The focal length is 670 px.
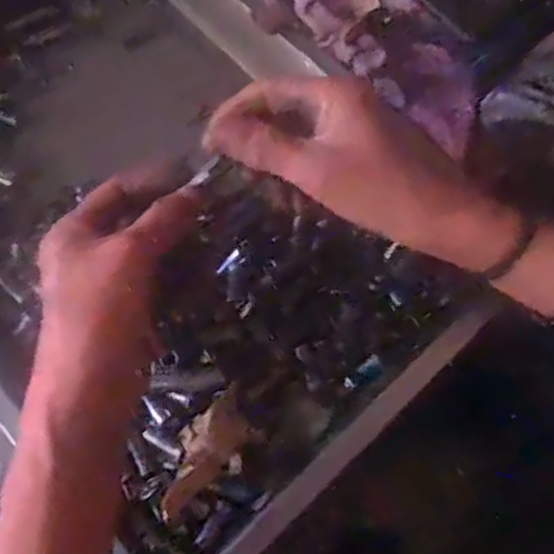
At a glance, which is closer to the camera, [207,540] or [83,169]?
[207,540]

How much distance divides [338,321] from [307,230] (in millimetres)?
57

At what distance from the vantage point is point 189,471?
33.9 cm

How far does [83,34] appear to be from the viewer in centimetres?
43.7

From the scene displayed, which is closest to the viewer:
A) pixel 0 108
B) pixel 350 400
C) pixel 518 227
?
pixel 518 227

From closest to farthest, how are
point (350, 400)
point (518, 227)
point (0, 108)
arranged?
point (518, 227), point (350, 400), point (0, 108)

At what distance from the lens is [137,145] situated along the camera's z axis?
0.463m

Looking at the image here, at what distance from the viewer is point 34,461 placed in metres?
0.252

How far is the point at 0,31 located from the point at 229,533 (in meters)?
0.332

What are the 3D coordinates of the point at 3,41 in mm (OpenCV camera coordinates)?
(-180, -155, 414)

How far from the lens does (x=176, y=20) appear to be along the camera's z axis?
454 mm

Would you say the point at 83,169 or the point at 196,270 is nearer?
the point at 196,270

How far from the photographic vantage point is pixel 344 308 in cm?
38.9

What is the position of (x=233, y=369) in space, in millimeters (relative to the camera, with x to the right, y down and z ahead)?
(-24, 49, 367)

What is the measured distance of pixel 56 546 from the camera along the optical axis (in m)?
0.256

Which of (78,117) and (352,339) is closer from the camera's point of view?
(352,339)

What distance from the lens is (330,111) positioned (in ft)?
1.008

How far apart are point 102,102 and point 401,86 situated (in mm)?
203

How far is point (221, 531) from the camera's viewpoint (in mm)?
350

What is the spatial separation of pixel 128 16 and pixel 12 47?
83 mm

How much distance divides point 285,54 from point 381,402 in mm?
220

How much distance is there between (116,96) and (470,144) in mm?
237

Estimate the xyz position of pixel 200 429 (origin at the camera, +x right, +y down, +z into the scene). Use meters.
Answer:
(-0.039, 0.076, 0.346)
